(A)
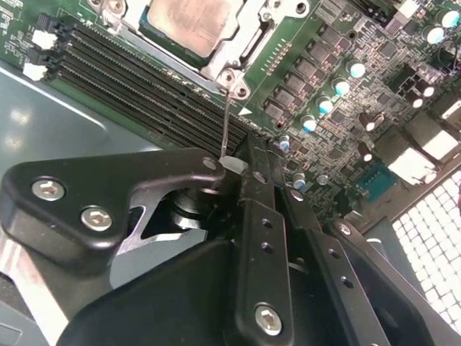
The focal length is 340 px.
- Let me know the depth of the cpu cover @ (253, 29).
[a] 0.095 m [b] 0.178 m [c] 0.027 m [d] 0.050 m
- b
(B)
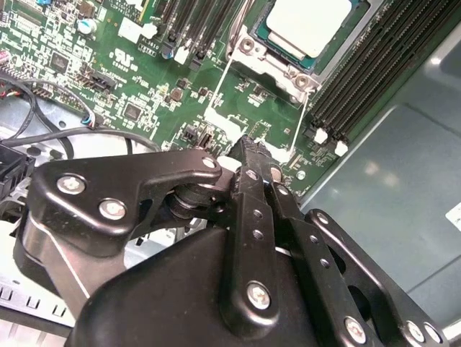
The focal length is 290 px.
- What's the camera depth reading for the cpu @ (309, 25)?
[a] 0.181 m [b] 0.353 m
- a
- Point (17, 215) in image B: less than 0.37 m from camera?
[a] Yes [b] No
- a
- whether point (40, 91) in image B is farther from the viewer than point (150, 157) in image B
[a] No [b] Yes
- b
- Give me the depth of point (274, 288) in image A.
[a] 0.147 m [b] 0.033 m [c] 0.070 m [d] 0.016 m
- c
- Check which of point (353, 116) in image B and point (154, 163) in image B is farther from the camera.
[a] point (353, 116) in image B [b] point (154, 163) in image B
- a
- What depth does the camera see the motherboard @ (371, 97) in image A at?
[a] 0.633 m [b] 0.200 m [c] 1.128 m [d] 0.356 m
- b
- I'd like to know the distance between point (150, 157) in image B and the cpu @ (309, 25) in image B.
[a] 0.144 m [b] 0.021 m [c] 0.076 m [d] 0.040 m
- a
